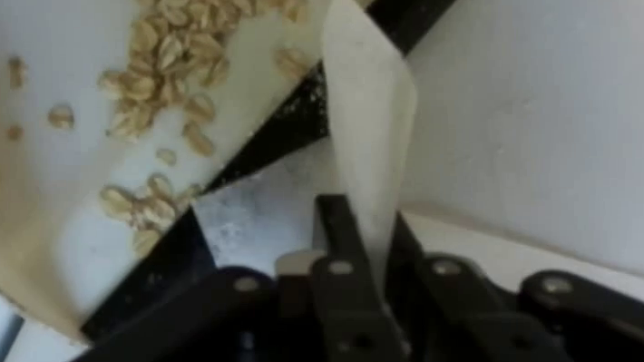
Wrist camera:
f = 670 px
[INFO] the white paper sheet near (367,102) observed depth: 16 centimeters
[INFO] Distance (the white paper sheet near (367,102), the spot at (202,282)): 7 centimeters
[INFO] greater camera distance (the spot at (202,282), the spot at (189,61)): the spot at (189,61)
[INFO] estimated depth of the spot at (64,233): 17 centimeters
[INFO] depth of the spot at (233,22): 18 centimeters
